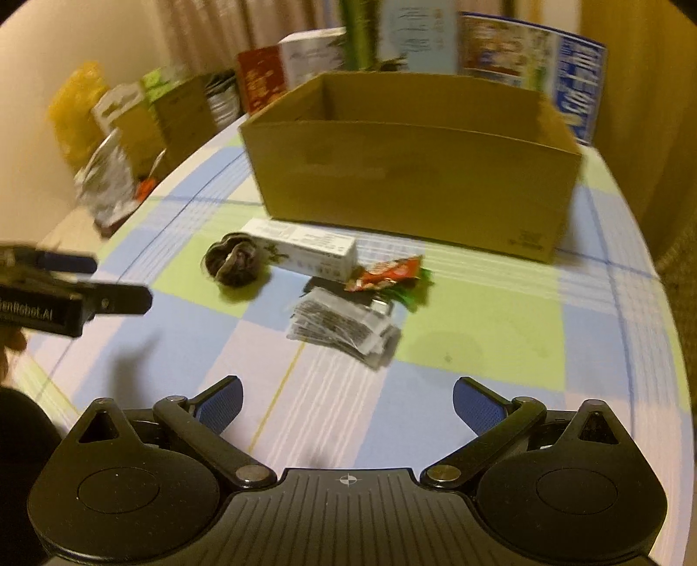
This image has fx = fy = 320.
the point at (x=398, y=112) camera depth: 17 inches.
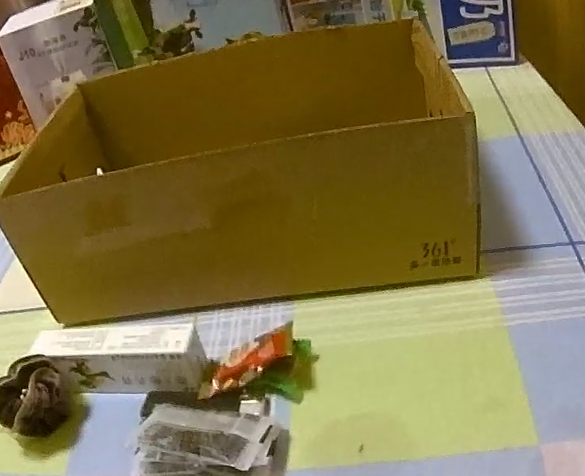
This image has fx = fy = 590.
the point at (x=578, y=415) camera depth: 12 inches.
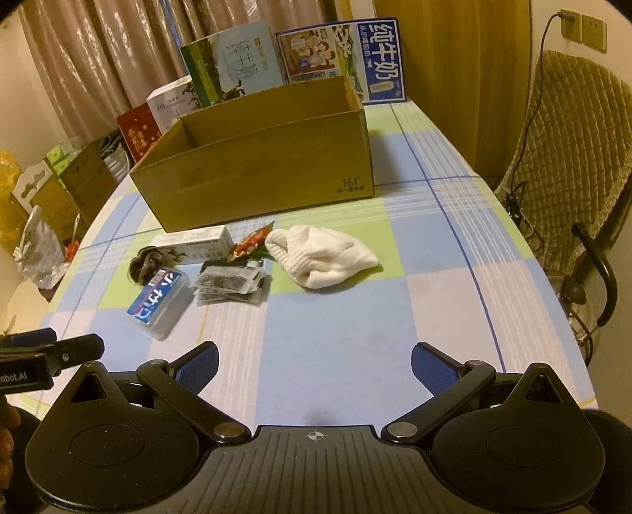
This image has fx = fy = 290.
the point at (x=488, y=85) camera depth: 26 inches.
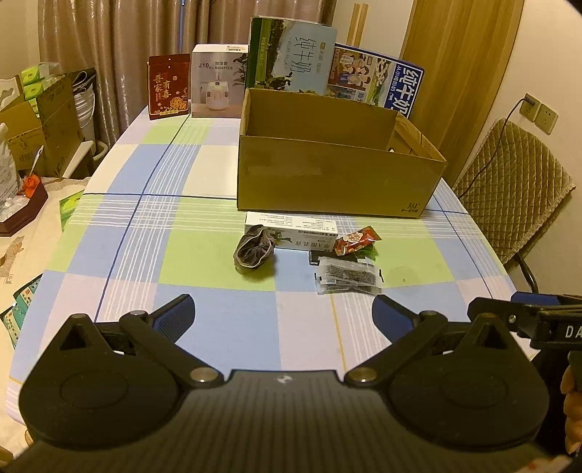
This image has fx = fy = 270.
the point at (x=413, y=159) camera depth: 15 inches.
